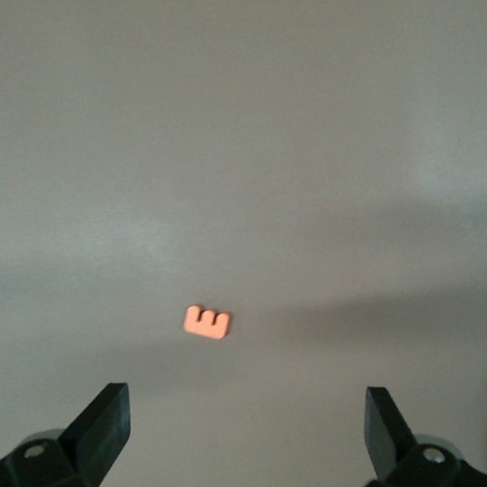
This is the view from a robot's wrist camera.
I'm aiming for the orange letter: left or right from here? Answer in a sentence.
To grasp the orange letter, the jaws have to slide left.
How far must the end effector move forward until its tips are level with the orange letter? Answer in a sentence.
Only counting the approach direction, the orange letter is forward of the fingertip plane by 144 mm.
